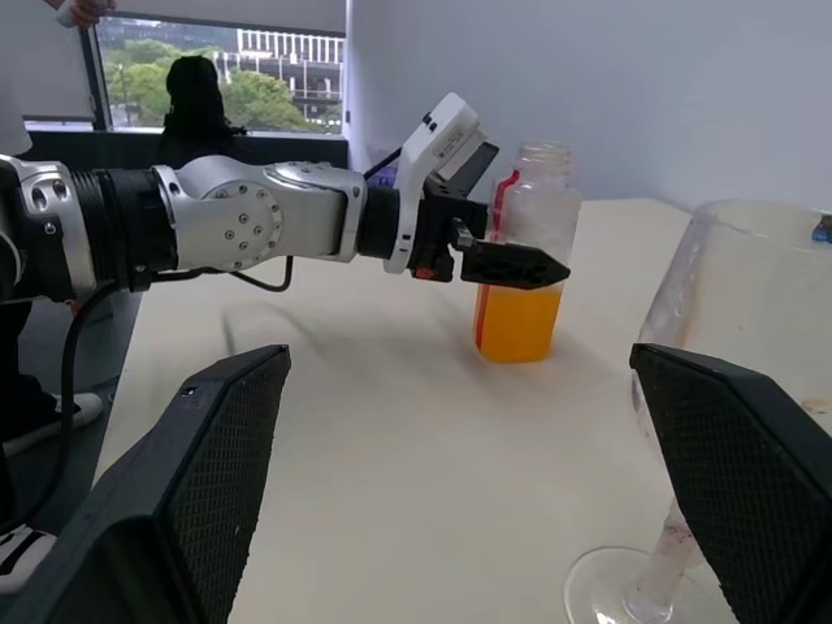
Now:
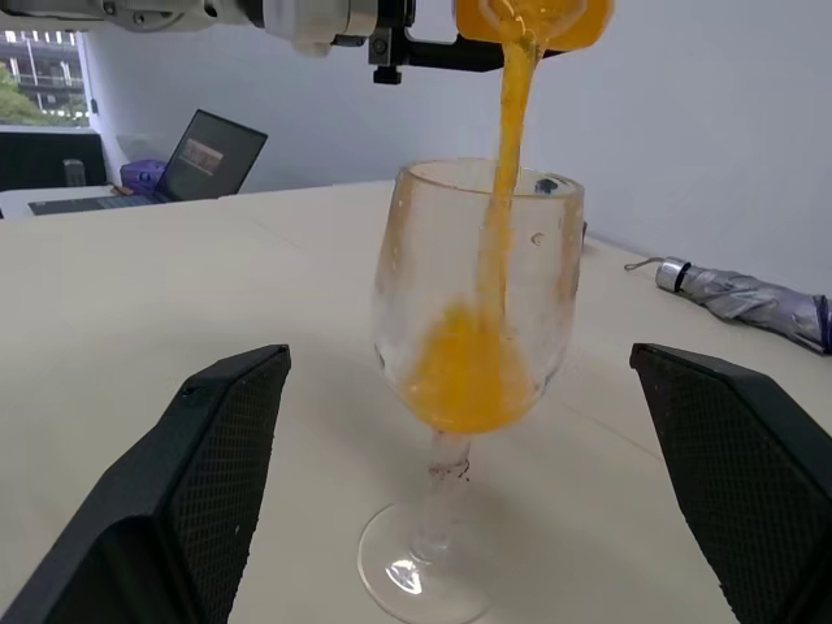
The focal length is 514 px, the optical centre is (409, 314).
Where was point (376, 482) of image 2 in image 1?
[591, 520]
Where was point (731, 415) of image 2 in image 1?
on the gripper
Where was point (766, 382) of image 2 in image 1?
on the gripper
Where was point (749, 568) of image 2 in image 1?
on the gripper
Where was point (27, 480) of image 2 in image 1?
[287, 435]
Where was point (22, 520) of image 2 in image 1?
[283, 468]
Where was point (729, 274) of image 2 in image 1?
out of view
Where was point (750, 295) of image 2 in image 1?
out of view
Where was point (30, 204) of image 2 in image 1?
hidden
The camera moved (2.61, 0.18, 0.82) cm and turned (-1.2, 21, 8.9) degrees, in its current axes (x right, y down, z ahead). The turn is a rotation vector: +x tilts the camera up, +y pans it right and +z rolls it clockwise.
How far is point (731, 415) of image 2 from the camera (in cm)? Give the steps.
Same point in image 1: it moves with the camera, so can't triangulate
Depth by eye ≈ 7.3 cm
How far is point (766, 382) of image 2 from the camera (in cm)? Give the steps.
Same point in image 1: it moves with the camera, so can't triangulate
Depth by eye ≈ 7.5 cm
